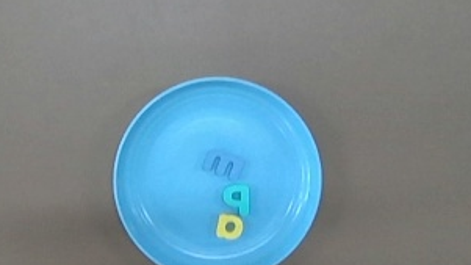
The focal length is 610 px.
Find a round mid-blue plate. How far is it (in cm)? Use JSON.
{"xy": [219, 162], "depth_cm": 59.1}
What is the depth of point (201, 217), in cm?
59.8
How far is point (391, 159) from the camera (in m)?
0.595
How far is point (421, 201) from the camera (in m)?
0.598
